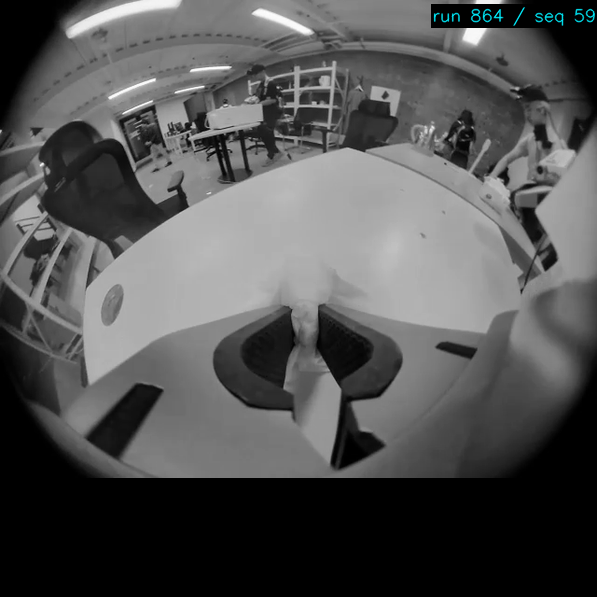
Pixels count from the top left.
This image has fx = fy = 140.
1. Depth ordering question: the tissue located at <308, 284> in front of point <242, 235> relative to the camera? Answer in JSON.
{"value": true}
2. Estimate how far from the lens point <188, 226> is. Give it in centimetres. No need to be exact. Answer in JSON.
{"value_cm": 17}
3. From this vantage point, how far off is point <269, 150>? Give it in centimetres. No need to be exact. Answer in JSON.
{"value_cm": 209}
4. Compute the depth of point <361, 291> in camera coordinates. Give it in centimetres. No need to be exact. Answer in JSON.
{"value_cm": 12}
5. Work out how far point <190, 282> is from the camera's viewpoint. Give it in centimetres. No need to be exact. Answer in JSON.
{"value_cm": 12}
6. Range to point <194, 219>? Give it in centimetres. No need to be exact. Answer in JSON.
{"value_cm": 18}
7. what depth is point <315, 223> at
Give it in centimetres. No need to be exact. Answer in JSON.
{"value_cm": 18}
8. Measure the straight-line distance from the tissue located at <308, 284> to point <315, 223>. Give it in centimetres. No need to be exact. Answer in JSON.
{"value_cm": 9}
